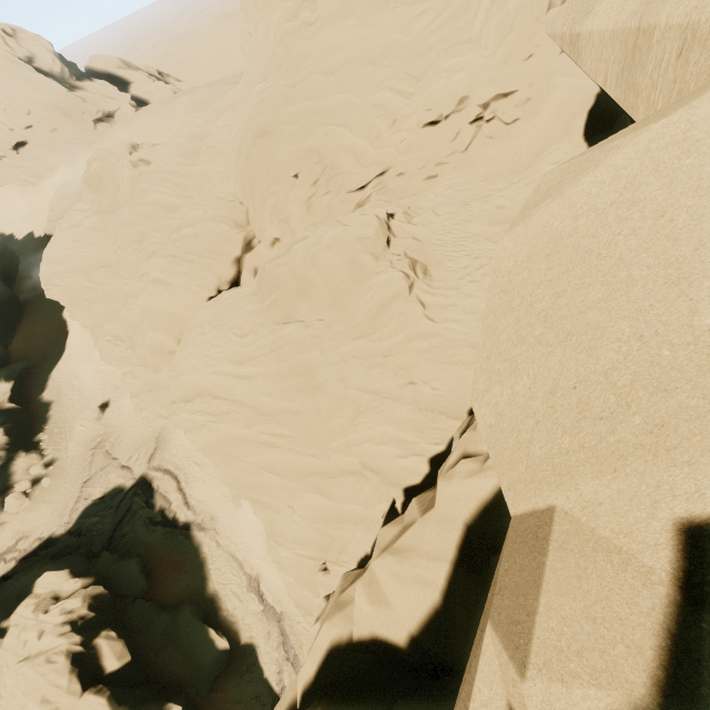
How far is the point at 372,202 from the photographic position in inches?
768

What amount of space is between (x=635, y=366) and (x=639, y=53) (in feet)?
5.37

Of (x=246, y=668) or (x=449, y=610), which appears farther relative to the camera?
(x=246, y=668)

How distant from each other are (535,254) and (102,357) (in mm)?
47180

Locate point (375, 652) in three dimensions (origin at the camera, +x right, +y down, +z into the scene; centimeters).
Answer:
(37, 533, 636)

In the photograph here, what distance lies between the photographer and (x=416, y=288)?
44.6ft

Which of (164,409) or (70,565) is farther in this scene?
(164,409)

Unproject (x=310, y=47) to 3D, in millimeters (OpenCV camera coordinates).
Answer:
(-2419, -16571, 19109)

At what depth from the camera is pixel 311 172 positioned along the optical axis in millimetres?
19531

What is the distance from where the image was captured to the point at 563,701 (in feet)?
3.32

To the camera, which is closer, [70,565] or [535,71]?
[535,71]

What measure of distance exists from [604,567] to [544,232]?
130cm

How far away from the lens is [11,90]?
2507 inches

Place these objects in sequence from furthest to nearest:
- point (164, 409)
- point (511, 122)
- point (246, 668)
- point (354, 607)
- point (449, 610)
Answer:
point (164, 409) > point (246, 668) > point (511, 122) > point (354, 607) > point (449, 610)

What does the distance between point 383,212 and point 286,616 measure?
22874 millimetres

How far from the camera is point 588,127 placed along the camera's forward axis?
1498 centimetres

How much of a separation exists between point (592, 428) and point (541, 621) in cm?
67

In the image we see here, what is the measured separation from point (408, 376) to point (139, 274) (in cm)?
2262

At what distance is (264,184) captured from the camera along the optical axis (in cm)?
2052

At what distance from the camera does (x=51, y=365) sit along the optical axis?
4372cm

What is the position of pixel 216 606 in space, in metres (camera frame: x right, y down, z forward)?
(-8.66, 15.75, 22.25)

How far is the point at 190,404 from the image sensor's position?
20.3 m

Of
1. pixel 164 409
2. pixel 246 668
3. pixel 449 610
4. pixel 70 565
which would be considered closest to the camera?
pixel 449 610
